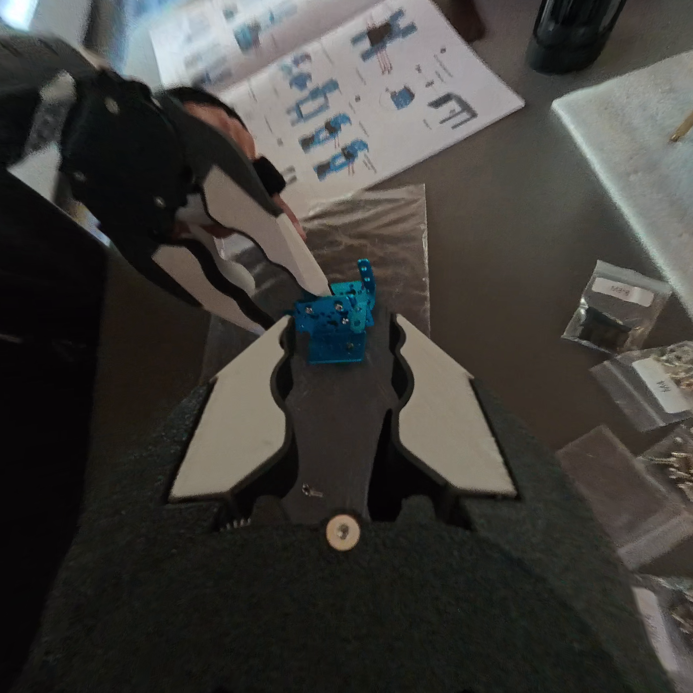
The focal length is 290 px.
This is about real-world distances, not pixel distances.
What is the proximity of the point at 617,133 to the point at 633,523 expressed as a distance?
0.26 meters

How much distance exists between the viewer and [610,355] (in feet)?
0.57

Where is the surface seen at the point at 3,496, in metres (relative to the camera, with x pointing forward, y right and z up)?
(0.182, -0.215, -0.094)

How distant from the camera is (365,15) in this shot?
304 millimetres

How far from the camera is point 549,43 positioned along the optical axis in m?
0.23

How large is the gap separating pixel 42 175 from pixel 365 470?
7.848 feet

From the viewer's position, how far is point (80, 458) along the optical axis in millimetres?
228

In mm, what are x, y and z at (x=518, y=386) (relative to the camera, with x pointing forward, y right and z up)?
(181, 107, -25)

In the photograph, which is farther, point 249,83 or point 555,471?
point 249,83

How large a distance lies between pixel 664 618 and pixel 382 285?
23.0 centimetres

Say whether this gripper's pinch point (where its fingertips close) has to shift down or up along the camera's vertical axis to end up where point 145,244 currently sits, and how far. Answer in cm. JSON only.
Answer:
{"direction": "up", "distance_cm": 4.7}

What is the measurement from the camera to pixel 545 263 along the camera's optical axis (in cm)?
19.9

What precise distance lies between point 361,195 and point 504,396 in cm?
19.3

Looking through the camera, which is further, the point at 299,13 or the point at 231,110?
the point at 299,13

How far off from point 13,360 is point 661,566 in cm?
39.7

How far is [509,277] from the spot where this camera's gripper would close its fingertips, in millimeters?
129

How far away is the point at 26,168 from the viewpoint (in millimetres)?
1549

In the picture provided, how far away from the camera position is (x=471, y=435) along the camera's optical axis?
74mm

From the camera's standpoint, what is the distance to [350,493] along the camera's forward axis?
18.4 cm

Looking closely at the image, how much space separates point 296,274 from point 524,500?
15.7cm

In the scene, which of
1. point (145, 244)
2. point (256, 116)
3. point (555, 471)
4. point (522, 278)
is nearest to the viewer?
point (555, 471)

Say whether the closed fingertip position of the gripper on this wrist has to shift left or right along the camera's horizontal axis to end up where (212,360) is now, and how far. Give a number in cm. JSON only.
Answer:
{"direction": "left", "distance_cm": 10.7}

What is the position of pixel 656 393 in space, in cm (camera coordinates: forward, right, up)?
(15.6, 16.7, -2.5)

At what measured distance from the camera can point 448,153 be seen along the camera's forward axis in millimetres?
242

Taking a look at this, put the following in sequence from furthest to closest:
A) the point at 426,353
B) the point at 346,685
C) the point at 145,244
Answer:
the point at 145,244 > the point at 426,353 > the point at 346,685

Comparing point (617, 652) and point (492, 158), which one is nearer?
point (617, 652)

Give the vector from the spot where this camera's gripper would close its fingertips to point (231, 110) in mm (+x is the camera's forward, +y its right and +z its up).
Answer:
(54, -81, 152)
